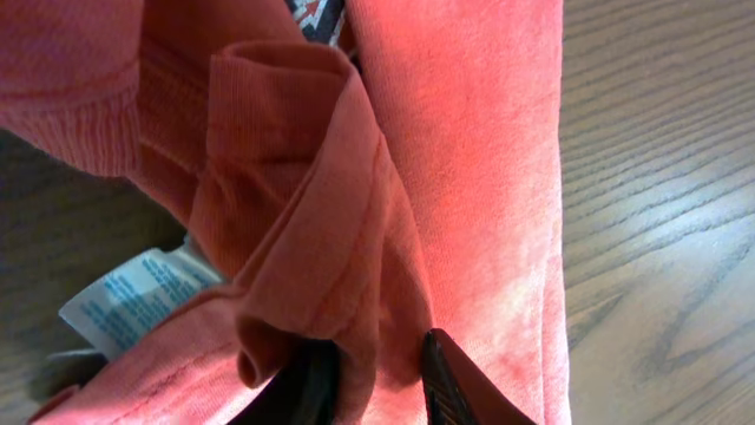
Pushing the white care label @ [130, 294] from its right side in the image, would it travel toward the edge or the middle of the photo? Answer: The edge.
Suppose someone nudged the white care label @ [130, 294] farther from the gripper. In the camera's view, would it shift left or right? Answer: Left.
